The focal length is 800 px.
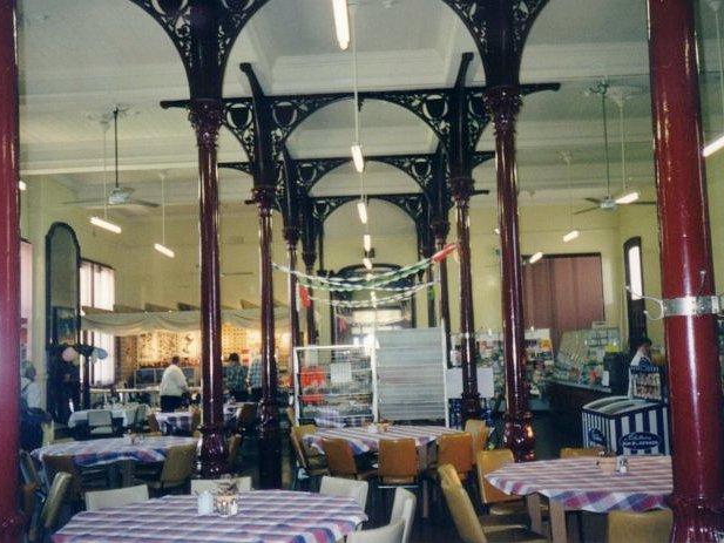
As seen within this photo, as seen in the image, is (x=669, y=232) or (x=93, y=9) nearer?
(x=669, y=232)

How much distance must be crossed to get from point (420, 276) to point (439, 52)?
38.2 ft

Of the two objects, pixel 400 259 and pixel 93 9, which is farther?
pixel 400 259

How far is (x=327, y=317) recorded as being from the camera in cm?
2267

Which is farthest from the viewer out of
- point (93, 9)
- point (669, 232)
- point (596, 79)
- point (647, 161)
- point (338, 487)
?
point (647, 161)

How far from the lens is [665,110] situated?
10.4 feet

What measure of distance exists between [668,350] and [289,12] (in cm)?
735

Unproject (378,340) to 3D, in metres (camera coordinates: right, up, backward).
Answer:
(0.23, -0.99, -11.39)

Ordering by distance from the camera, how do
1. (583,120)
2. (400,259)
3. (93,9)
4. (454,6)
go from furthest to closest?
(400,259) → (583,120) → (93,9) → (454,6)

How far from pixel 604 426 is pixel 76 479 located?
6229 mm

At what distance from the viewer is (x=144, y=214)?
2246cm

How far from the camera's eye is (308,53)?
10.6m

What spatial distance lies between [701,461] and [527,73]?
843cm

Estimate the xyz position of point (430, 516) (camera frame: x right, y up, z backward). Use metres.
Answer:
(0.69, -2.49, -8.13)

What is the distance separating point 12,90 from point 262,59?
7.03 metres

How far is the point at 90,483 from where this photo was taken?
35.7 feet

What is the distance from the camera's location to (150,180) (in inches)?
708

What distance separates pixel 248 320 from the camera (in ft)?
61.6

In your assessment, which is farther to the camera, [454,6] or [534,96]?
[534,96]

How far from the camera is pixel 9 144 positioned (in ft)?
11.1

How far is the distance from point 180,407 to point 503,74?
31.6 feet

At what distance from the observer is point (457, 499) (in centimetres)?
491

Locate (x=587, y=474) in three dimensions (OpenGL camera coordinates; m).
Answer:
(1.55, -1.39, -5.50)
